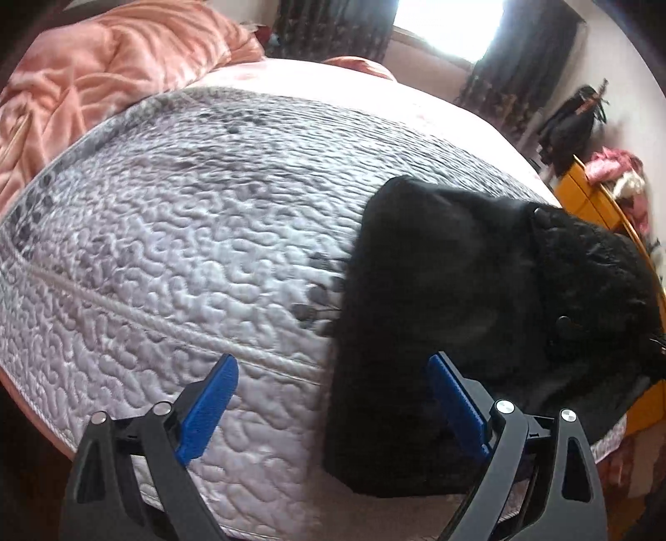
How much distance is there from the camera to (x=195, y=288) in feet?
0.698

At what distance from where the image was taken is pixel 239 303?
21.7 centimetres

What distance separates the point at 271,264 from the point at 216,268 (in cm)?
5.4

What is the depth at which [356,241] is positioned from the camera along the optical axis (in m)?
0.266

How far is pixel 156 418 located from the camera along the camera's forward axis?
6.1 centimetres

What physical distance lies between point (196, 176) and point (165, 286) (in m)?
0.165

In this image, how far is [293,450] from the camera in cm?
16.7

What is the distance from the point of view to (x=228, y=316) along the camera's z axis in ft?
0.686

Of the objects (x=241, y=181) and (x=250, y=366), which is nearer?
(x=250, y=366)

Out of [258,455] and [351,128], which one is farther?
[351,128]

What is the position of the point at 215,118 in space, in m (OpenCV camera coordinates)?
(-0.224, -0.318, 0.380)

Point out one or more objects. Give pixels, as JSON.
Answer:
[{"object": "pink blanket", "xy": [104, 83]}]

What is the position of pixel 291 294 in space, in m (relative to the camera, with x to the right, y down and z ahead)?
(-0.037, 0.010, 0.229)

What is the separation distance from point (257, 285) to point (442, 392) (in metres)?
0.181

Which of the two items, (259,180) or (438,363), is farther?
(259,180)

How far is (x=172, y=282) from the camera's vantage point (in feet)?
0.687

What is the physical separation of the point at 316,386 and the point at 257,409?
52 mm

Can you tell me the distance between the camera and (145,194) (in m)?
0.249
